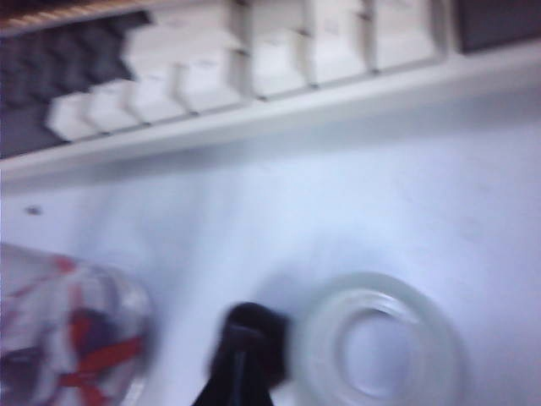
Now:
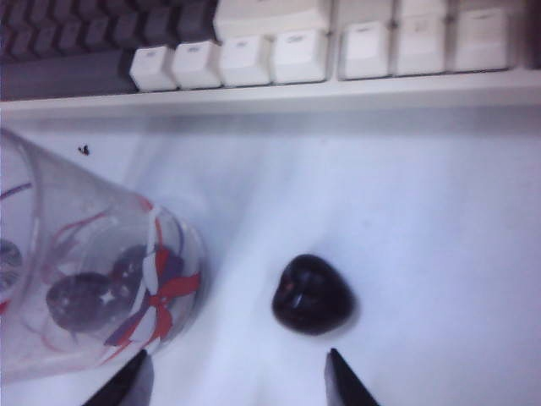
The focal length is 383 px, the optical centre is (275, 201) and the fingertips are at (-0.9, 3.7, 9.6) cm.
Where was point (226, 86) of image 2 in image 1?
[151, 124]
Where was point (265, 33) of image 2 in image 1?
[177, 62]
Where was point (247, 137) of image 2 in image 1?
[188, 174]
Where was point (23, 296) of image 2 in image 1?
out of view
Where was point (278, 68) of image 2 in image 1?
[193, 97]
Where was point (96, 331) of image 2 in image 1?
out of view
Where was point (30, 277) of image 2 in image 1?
out of view
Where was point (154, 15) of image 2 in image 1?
[72, 61]
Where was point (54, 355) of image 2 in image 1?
out of view
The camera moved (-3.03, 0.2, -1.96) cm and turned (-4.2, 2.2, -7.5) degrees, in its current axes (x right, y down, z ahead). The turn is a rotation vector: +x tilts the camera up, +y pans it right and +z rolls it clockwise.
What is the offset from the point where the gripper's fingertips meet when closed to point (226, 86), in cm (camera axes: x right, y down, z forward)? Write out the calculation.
Match in image 1: (151, 124)
Lens distortion: small
With the camera's turn undone = (151, 124) rotated by (4.2, -2.2, 7.5) degrees = (145, 76)
Shift in x = 145 - 226 = -81 px
Pixels from centre = 145 - 275 = -130 px
Depth = (focal length * move right - pixels from centre * move ahead) / shift = (383 * (-3.03) - (-130) * (-1.96)) / (-81) = (-1160.49 - 254.8) / (-81) = -1415.29 / (-81) = 17.5 cm
Right of the camera = (x - centre x) * depth / focal length = (226 - 275) * 17.5 / 383 = -2.2 cm
Down from the camera = (y - centre y) * depth / focal length = (86 - 201) * 17.5 / 383 = -5.3 cm
Offset = (right, down, depth) - fingertips = (-2.2, -5.3, 17.5) - (-0.9, 3.7, 9.6) = (-1.3, -9.0, 7.9) cm
Is that point where the fingertips would close? no
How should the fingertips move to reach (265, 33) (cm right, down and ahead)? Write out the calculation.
Match in image 1: (177, 62)
Lens distortion: small
With the camera's turn undone = (177, 62) rotated by (4.2, -2.2, 7.5) degrees = (180, 15)
Shift in x = 180 - 265 = -85 px
Pixels from centre = 180 - 275 = -95 px
Depth = (focal length * move right - pixels from centre * move ahead) / shift = (383 * (-3.03) - (-95) * (-1.96)) / (-85) = (-1160.49 - 186.2) / (-85) = -1346.69 / (-85) = 15.8 cm
Right of the camera = (x - centre x) * depth / focal length = (265 - 275) * 15.8 / 383 = -0.4 cm
Down from the camera = (y - centre y) * depth / focal length = (33 - 201) * 15.8 / 383 = -6.9 cm
Offset = (right, down, depth) - fingertips = (-0.4, -6.9, 15.8) - (-0.9, 3.7, 9.6) = (0.5, -10.6, 6.2) cm
Is that point where the fingertips would close? no
